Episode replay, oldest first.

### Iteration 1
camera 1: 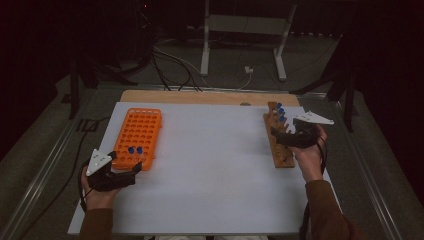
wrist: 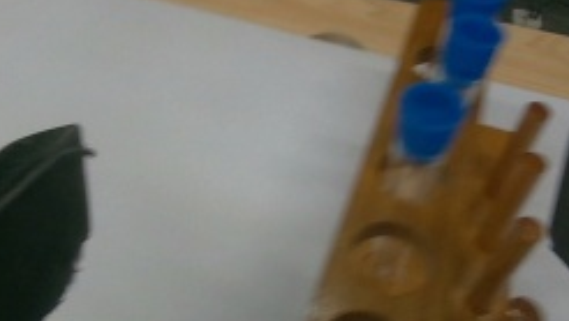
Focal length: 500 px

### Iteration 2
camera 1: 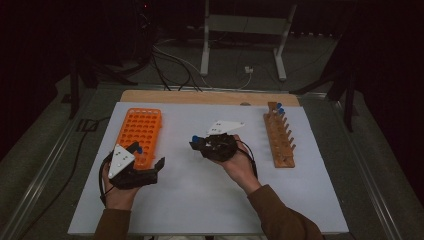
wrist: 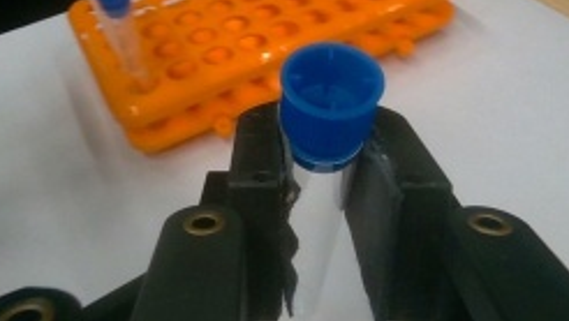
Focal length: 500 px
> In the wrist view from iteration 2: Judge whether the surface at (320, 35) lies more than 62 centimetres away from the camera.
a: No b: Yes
a: No
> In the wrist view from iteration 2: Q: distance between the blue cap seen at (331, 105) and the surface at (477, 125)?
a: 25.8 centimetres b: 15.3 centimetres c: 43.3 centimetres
a: 25.8 centimetres
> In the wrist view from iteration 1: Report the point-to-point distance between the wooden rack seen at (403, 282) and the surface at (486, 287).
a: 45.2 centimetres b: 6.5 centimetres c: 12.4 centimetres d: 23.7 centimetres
b: 6.5 centimetres
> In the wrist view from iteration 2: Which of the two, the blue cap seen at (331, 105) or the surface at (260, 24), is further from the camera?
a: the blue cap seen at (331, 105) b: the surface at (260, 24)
b: the surface at (260, 24)
